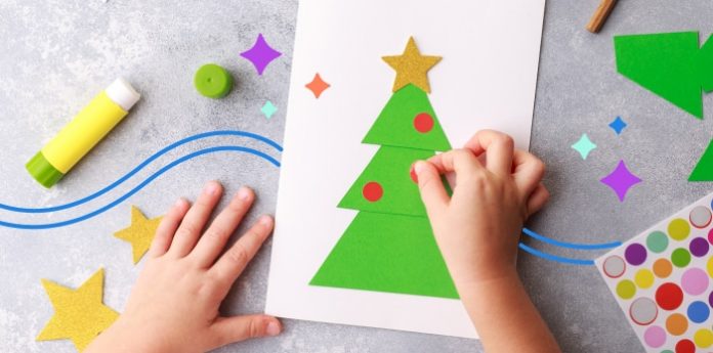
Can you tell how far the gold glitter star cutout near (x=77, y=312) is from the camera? 28.2 in.
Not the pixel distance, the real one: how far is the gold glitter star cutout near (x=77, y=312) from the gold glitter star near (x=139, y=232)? 2.9 in.
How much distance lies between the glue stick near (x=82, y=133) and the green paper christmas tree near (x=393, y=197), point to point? 9.0 in.
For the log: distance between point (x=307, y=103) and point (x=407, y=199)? 3.9 in.
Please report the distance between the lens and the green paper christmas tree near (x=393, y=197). 27.7 in.
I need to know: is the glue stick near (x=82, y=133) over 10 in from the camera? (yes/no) Yes.
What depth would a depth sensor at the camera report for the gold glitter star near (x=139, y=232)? 28.3 in.
